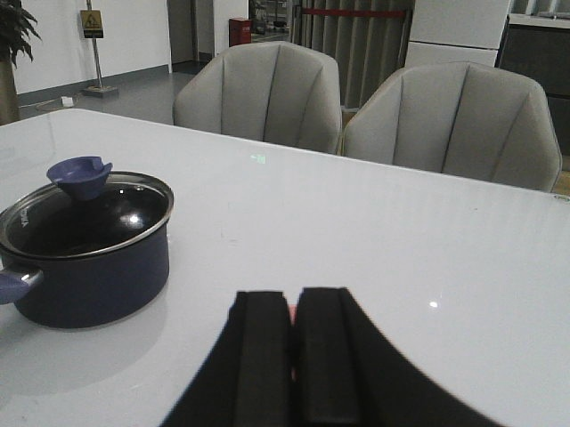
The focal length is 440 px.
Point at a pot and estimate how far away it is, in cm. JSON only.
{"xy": [84, 245], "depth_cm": 41.5}
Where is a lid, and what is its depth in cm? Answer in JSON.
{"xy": [50, 224], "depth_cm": 45.7}
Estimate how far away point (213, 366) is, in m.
0.081
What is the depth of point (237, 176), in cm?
79.8
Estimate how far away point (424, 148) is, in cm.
111.6
